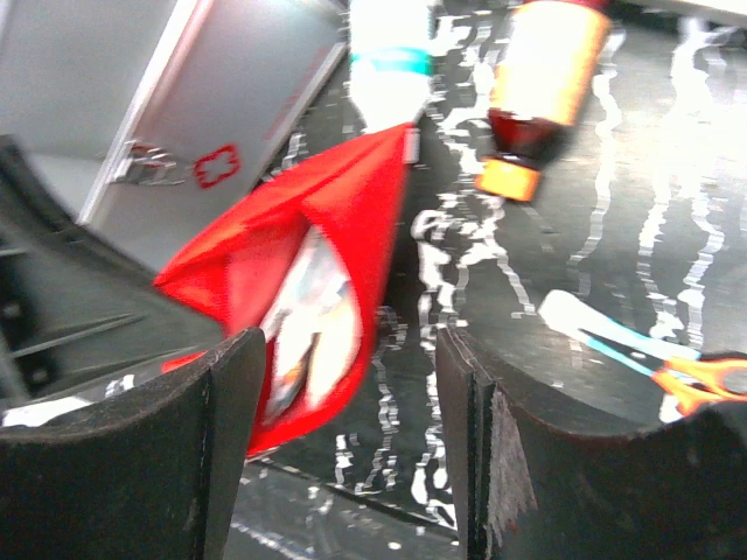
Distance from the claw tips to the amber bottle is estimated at 158 millimeters.
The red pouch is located 73 millimeters from the end effector's fingertips.
